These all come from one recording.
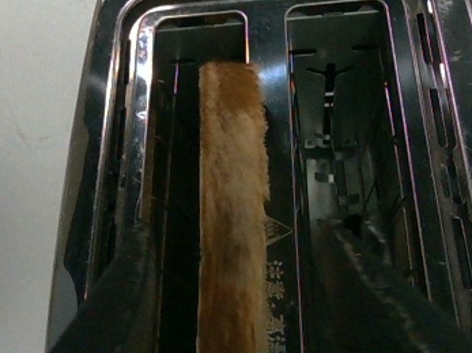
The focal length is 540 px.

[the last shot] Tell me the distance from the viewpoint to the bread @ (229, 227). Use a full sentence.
Measured from the camera, the bread @ (229, 227) is 0.155 m away.

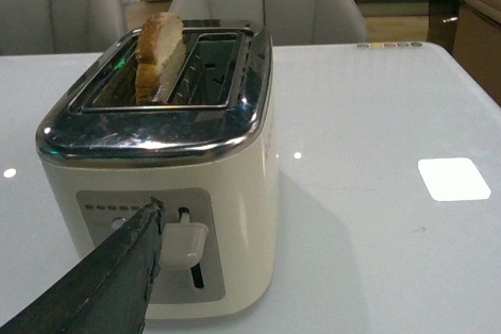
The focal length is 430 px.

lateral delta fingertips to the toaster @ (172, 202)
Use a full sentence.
Laterally, the toaster @ (172, 202) lies away from the gripper tips by 0.076 m to the left.

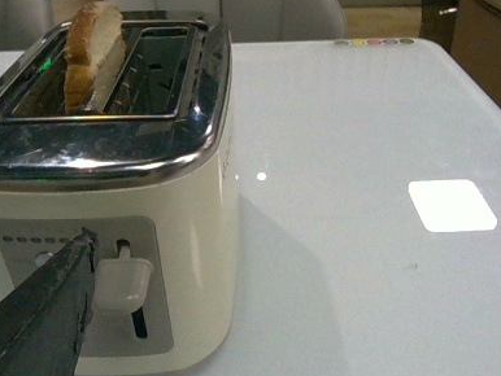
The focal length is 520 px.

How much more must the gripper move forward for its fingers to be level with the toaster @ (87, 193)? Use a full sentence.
Along the gripper's pointing direction, the toaster @ (87, 193) lies ahead of the fingertips by 0.119 m.

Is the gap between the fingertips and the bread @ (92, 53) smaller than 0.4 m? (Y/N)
Y

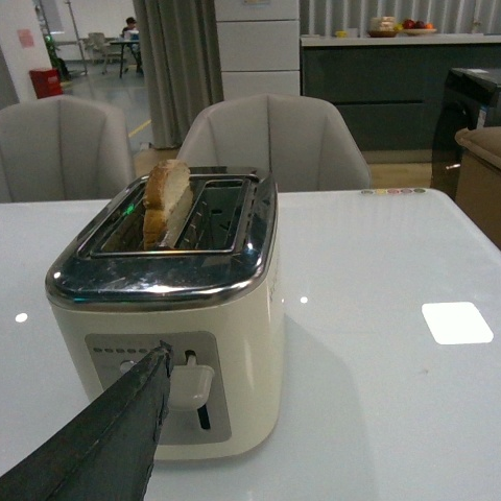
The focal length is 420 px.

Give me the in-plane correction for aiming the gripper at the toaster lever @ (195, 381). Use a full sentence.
The gripper is lined up with the toaster lever @ (195, 381) once it moves 0.065 m to the left and 0.120 m down.

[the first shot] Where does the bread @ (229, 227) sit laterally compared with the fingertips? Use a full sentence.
Measured left/right from the fingertips, the bread @ (229, 227) sits 0.009 m to the right.

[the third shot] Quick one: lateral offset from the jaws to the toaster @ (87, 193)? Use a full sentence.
Laterally, the toaster @ (87, 193) lies away from the gripper tips by 0.083 m to the left.

